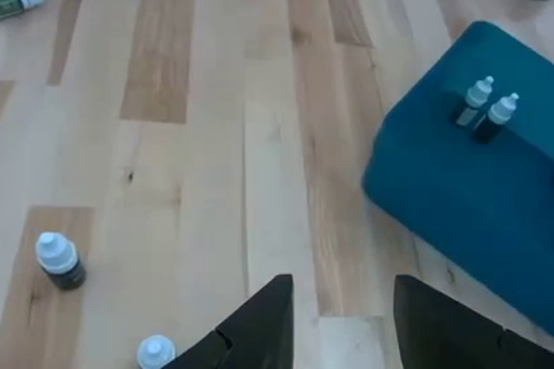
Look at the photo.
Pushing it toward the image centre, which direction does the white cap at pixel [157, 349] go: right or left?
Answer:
Right.
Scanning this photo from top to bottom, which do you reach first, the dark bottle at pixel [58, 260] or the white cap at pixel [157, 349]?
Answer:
The dark bottle.
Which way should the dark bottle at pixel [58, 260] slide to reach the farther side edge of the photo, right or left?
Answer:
Right.
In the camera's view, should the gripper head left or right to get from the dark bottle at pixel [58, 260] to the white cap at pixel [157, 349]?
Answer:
Right.
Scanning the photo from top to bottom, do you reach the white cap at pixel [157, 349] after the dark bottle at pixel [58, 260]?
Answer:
Yes.
